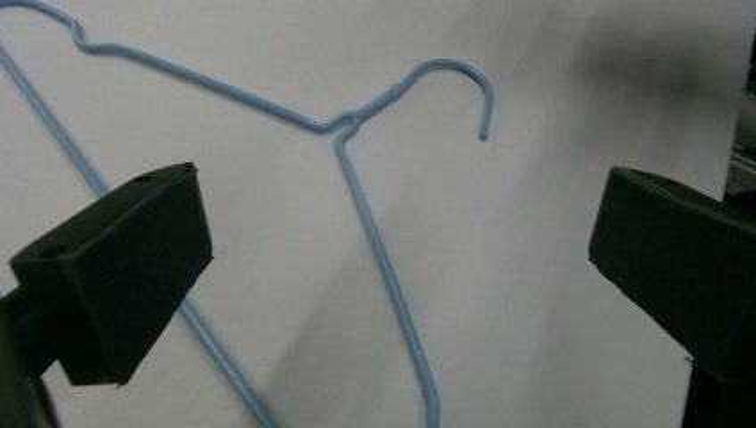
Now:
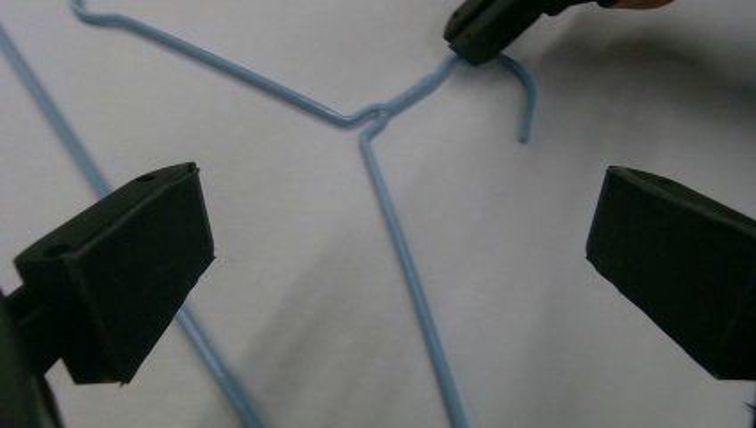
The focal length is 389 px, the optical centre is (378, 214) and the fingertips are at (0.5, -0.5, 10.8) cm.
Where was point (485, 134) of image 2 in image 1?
[449, 135]
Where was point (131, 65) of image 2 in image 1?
[128, 87]
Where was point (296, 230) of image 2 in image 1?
[281, 228]
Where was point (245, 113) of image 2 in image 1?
[230, 124]
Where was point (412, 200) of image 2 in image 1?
[386, 200]
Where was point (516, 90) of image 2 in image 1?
[476, 95]
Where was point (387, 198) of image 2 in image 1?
[361, 195]
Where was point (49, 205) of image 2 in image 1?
[57, 212]
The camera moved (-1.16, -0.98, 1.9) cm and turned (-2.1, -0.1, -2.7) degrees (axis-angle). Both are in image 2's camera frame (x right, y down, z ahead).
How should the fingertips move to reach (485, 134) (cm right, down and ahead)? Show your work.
In image 1: (449, 135)
Lens distortion: small
Without the rotation = (449, 135) rotated by (2.1, 0.1, 2.7) degrees = (454, 124)
Disparity in x = 454 - 485 = -31 px
Pixels from centre = 454 - 378 = 76 px
Depth = (focal length * move right - pixels from centre * move ahead) / disparity = (389 * (-1.16) - 76 * 1.9) / (-31) = (-451.24 - 144.4) / (-31) = -595.64 / (-31) = 19.2 cm
Right of the camera = (x - centre x) * depth / focal length = (485 - 378) * 19.2 / 389 = 5.3 cm
Down from the camera = (y - centre y) * depth / focal length = (134 - 214) * 19.2 / 389 = -3.9 cm
Offset = (right, down, depth) - fingertips = (5.3, -3.9, 19.2) - (0.5, -0.5, 10.8) = (4.8, -3.4, 8.4) cm
Between the fingers? no
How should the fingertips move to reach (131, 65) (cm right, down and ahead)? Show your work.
In image 1: (128, 87)
Lens distortion: small
Without the rotation = (128, 87) rotated by (2.1, 0.1, 2.7) degrees = (132, 59)
Disparity in y = 59 - 65 = -6 px, too small to triangulate
Depth by eye ~ 18.5 cm
Right of the camera ~ -11.9 cm
Down from the camera ~ -7.2 cm
Offset = (right, down, depth) - fingertips = (-11.9, -7.2, 18.5) - (0.5, -0.5, 10.8) = (-12.4, -6.7, 7.7) cm
Between the fingers? no
